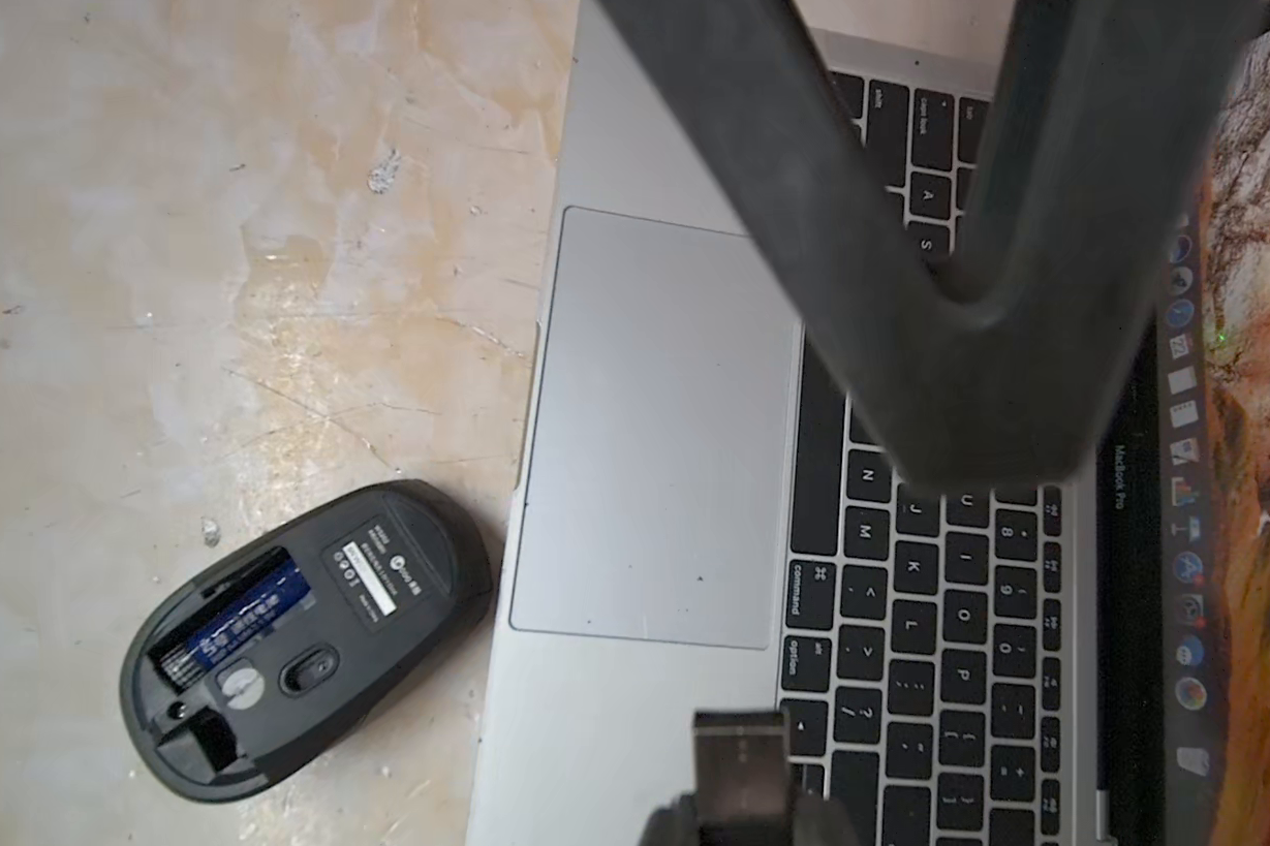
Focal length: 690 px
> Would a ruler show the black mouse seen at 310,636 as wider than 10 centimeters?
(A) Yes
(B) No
B
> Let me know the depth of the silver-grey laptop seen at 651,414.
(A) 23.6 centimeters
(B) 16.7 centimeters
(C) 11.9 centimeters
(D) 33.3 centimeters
A
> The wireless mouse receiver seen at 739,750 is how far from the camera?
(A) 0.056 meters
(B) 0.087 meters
B
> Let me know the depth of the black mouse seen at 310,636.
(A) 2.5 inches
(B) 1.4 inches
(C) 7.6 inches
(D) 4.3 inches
C
